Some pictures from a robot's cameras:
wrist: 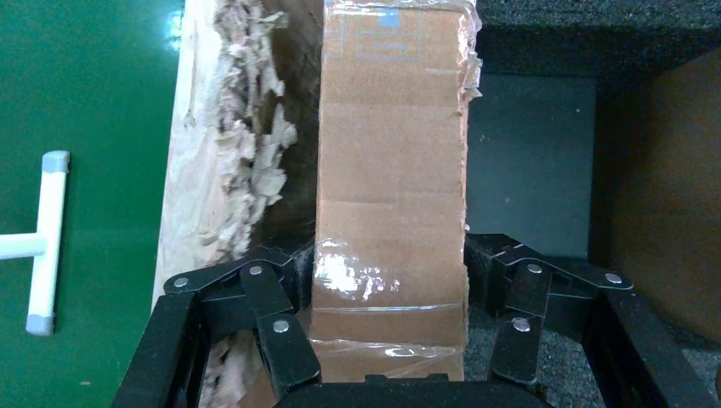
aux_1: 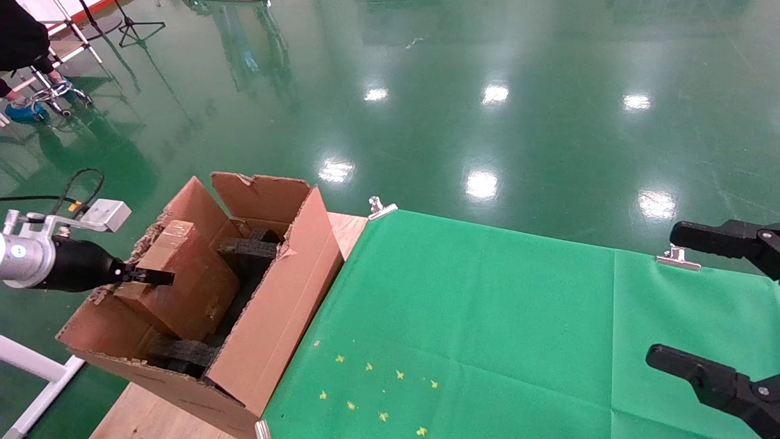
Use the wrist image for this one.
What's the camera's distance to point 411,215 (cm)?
13.0
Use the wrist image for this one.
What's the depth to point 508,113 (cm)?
35.9
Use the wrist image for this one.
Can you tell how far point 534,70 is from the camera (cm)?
34.4
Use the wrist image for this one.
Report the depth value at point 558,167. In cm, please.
35.7
